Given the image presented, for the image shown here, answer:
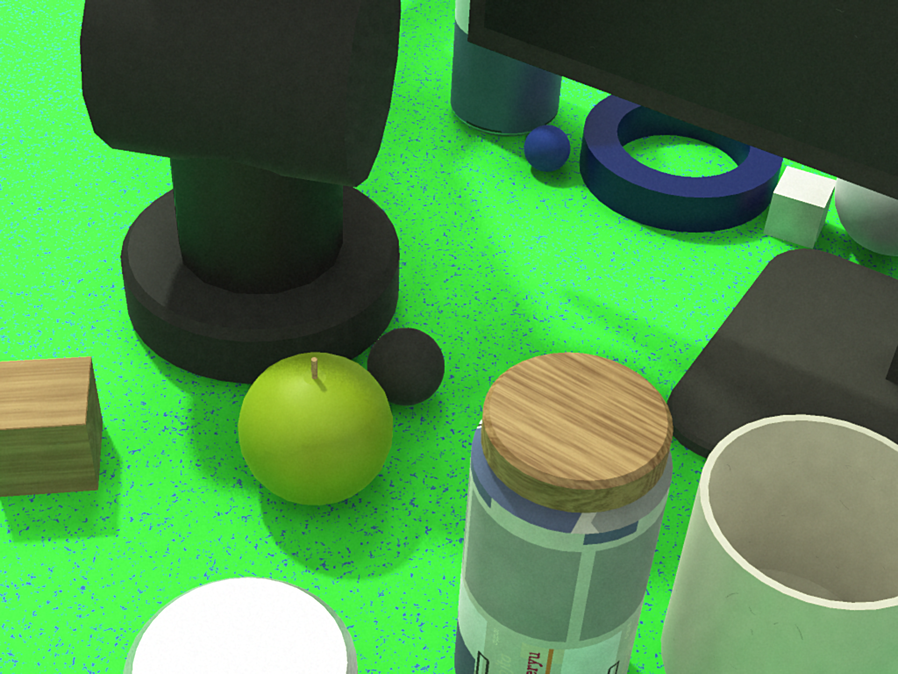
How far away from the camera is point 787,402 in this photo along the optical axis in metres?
0.651

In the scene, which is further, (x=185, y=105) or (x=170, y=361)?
(x=170, y=361)

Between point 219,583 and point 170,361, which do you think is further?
point 170,361

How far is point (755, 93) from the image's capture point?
1.984 feet

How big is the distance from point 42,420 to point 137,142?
126mm

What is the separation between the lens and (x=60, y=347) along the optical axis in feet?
2.199

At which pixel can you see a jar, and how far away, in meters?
[561,518], 0.436 meters

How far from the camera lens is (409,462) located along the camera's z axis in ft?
2.050

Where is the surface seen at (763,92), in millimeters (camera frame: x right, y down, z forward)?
(137, -107, 602)

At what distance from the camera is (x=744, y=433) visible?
0.517m

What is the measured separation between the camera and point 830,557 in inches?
22.29

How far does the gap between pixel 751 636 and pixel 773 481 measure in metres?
0.081

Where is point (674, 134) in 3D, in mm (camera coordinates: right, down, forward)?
(136, -122, 830)

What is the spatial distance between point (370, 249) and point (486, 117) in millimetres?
167

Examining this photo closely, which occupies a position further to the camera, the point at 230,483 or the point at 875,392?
the point at 875,392

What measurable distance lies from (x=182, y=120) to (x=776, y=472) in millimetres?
282

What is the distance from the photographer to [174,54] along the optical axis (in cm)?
56.1

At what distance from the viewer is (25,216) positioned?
74.4 cm
